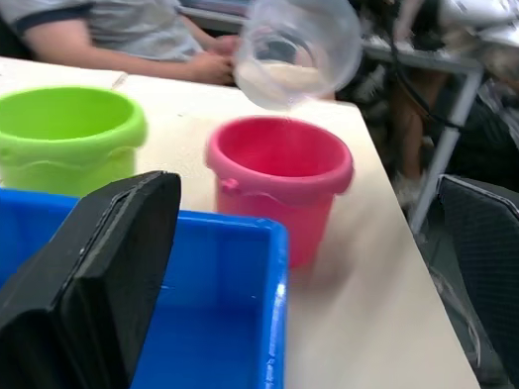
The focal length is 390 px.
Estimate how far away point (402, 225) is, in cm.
40.9
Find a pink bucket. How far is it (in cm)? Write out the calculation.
Pixel: (263, 181)
Opposite edges: (207, 149), (330, 209)
Span in pixels = sqrt((330 - 207)**2 + (209 - 149)**2) = 137 px
True span ~ 10.2 cm
Distance from the camera = focal length * true span / span in pixels = 390 * 10.2 / 137 = 29.0 cm
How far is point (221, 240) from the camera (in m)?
0.25
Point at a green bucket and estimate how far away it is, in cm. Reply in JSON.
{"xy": [58, 151], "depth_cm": 27.1}
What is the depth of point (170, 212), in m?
0.09
